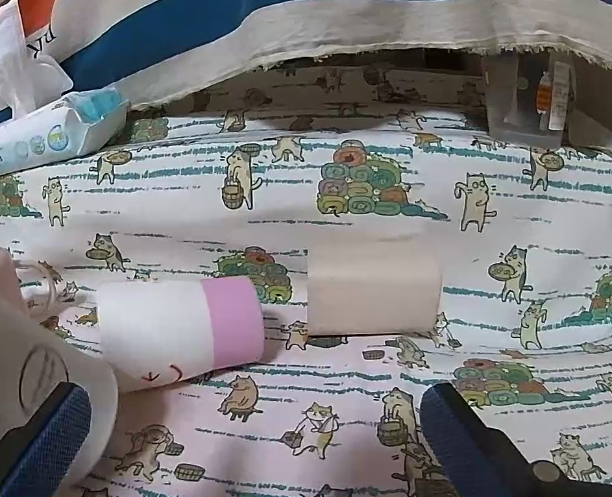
- Give an estimate of the distance between the cat-print cloth at pixel (320, 481) and the surface at (413, 485).
A) 0.049 metres
B) 0.016 metres
C) 0.028 metres
- A
- What's the camera's distance to the cat-print cloth at pixel (320, 481)?
A) 0.280 metres
B) 0.183 metres
- B
- How far off is the surface at (495, 242) from whoever took this picture?
A) 0.235 metres
B) 0.168 metres
C) 0.461 metres
D) 0.329 metres
- D
- Is the surface at (261, 274) set back farther from the camera than the surface at (284, 359)?
A) Yes
B) No
- A
- Give me the difference in range between the surface at (488, 89) and the surface at (413, 485), the first being farther.
A) 0.097 metres
B) 0.268 metres
C) 0.191 metres
D) 0.136 metres
- D
- In this photo, does the surface at (434, 305) lie less than 0.7 metres from the point the shot was taken from?
A) No
B) Yes
- B
- What's the z-distance of the surface at (265, 65) from the camera?
A) 0.283 metres
B) 1.062 metres
C) 0.684 metres
D) 0.440 metres
- A
